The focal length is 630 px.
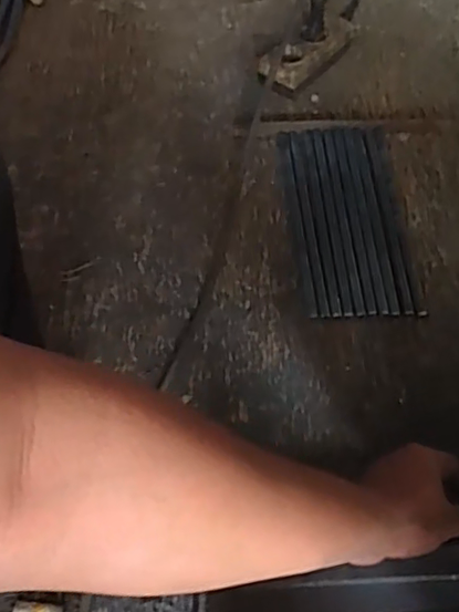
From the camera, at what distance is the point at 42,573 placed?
0.827 feet

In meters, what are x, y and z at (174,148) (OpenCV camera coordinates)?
(-0.068, -0.195, 0.795)

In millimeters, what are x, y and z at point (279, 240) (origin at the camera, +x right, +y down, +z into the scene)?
(57, -74, 712)

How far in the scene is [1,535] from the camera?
22.7 centimetres

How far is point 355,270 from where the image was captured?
67.1 centimetres

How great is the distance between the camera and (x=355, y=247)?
0.692 metres

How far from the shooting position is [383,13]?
35.85 inches

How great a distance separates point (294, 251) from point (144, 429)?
0.450m

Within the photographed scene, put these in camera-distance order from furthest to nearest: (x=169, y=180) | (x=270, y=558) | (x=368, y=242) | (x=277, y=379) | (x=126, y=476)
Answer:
(x=169, y=180) → (x=368, y=242) → (x=277, y=379) → (x=270, y=558) → (x=126, y=476)

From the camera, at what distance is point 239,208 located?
2.438 ft

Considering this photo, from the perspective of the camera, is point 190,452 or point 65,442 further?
point 190,452

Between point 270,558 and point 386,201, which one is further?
point 386,201

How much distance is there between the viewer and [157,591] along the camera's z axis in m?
0.299

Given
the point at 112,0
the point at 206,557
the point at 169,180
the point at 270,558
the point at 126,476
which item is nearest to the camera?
the point at 126,476

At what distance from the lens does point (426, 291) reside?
25.89 inches

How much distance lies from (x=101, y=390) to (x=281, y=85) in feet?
2.087

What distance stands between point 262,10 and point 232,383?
0.594 metres

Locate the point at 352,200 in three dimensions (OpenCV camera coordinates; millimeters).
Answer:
(143, -122, 730)

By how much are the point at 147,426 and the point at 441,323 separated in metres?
0.439

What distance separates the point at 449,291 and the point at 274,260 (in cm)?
19.1

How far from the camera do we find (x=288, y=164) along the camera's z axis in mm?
765

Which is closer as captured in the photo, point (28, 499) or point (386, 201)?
point (28, 499)

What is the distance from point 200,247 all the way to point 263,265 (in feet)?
0.258
